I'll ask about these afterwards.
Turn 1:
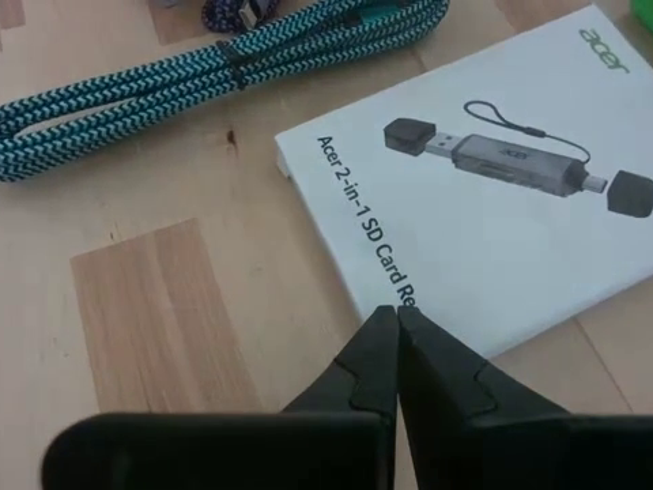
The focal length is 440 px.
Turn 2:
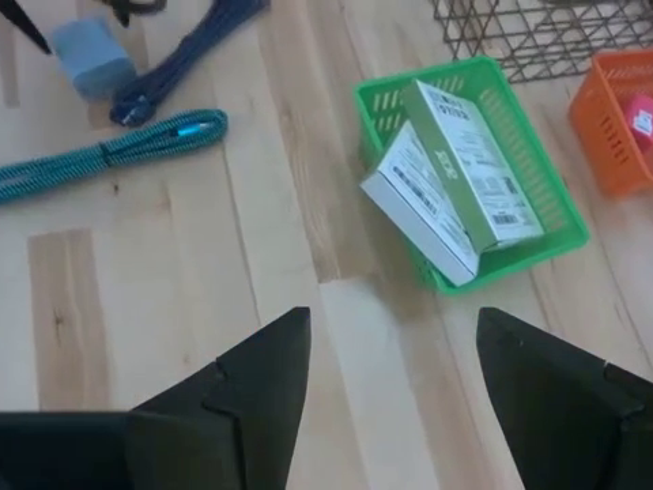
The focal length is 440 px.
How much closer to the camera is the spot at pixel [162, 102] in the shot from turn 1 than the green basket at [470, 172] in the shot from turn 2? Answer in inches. 5.1 inches
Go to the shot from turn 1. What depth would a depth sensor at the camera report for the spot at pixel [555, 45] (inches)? 5.2 inches
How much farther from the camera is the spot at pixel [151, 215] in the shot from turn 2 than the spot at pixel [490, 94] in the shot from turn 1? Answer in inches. 6.9 inches
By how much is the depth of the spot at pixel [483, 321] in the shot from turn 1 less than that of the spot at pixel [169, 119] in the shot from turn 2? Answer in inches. 8.5 inches
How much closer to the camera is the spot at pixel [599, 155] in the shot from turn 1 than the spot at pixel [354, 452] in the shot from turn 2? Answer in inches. 5.9 inches
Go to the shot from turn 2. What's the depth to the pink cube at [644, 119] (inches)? 13.4 inches
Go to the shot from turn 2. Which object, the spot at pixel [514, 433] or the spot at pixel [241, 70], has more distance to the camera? the spot at pixel [241, 70]
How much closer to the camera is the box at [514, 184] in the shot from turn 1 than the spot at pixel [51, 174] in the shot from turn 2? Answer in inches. 7.1 inches
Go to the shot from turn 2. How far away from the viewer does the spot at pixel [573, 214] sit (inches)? 10.9 inches
